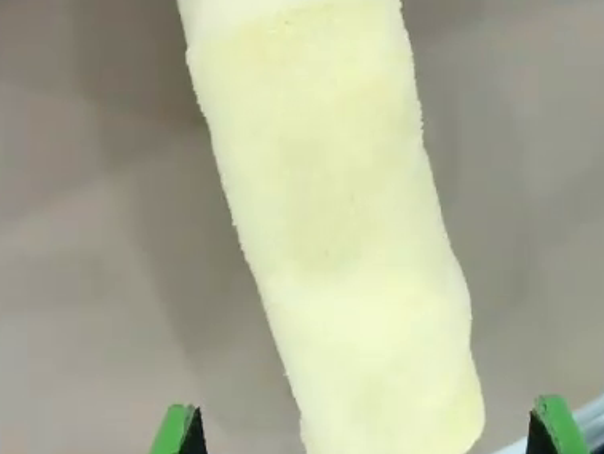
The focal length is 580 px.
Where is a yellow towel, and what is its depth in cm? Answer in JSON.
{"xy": [329, 229], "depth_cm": 19.1}
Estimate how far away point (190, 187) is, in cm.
23.7
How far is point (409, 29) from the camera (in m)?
0.245
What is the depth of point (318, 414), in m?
0.216
